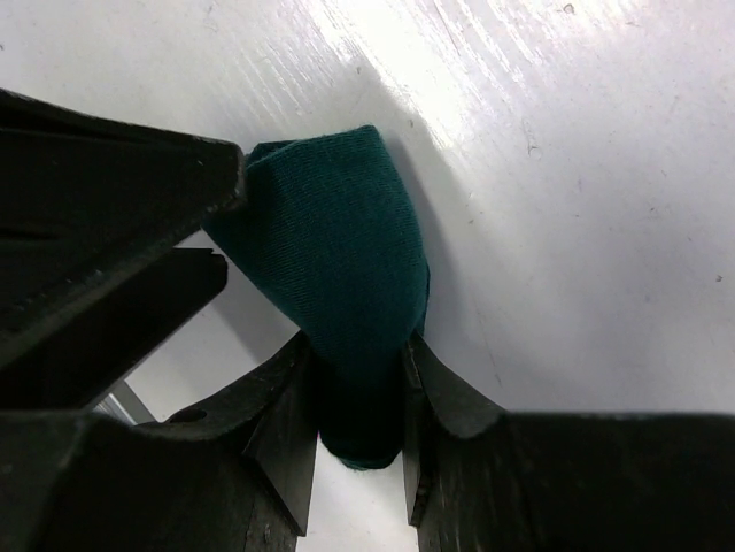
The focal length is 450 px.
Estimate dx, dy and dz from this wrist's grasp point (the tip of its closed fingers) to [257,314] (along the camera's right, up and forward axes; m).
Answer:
(-0.044, 0.002, 0.037)

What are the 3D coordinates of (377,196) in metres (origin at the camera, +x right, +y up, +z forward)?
(0.000, 0.020, 0.115)

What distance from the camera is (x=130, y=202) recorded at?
0.08 metres

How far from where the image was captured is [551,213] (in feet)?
0.41

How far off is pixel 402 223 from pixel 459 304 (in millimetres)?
43

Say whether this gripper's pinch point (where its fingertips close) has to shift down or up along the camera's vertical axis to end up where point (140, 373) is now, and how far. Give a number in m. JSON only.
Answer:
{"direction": "down", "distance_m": 0.034}

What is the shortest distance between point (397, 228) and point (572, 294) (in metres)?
0.06

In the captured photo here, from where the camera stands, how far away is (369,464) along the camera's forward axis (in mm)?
121

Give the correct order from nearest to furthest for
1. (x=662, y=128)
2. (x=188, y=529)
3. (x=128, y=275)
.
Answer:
1. (x=188, y=529)
2. (x=128, y=275)
3. (x=662, y=128)

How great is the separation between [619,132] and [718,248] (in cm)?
3.9

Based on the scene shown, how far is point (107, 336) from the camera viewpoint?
5.17 inches

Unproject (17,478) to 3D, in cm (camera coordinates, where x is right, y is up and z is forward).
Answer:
(-2.5, -1.4, 3.2)

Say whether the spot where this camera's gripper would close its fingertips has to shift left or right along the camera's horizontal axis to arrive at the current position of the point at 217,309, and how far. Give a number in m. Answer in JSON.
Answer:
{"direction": "left", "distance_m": 0.064}

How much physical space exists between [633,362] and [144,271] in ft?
0.50

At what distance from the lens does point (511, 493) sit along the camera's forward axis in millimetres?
32

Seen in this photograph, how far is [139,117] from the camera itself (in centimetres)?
17.2

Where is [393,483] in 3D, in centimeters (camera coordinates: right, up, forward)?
(0.7, -9.0, 19.4)

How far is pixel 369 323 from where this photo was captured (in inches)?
4.49

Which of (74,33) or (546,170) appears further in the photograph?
(74,33)

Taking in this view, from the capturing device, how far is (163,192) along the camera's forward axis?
0.08 m

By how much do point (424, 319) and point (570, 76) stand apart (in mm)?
80

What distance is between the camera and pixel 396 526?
204 millimetres

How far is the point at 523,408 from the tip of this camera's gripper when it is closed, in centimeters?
6.2

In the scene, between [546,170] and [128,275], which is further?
[546,170]

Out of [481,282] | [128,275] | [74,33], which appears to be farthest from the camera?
[74,33]

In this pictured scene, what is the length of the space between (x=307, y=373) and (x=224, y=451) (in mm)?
54

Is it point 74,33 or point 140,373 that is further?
point 140,373
